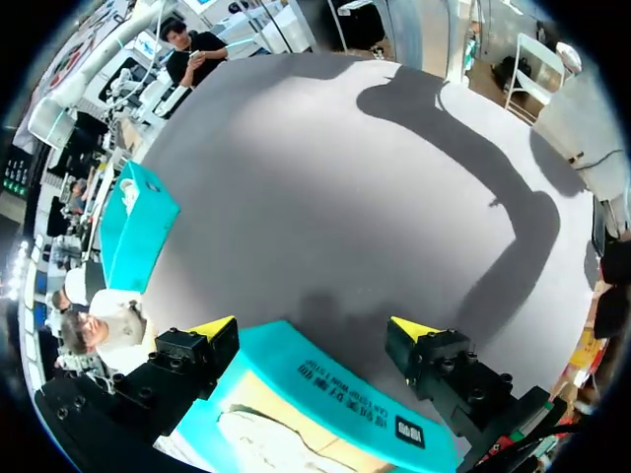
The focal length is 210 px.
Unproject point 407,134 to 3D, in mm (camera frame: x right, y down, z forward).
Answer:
(173, -197, 319)

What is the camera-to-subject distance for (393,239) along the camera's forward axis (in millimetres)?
294

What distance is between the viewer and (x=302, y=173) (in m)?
0.371

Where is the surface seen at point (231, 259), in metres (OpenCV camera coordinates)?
(-0.160, 0.035, 0.384)

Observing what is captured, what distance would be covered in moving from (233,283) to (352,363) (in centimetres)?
25.5

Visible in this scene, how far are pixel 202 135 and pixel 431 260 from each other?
69.7cm

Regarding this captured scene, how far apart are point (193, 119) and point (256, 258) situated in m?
0.660

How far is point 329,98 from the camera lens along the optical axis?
15.63 inches

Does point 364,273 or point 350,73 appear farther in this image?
point 350,73

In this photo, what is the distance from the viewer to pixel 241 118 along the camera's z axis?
19.07 inches

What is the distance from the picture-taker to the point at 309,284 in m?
0.323

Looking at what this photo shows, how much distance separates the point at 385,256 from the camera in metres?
0.294

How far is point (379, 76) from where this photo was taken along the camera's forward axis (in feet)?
1.216

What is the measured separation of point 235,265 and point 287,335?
175 mm

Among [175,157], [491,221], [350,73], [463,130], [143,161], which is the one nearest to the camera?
[491,221]

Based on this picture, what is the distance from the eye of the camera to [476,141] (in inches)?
10.64

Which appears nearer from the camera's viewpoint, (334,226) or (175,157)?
(334,226)
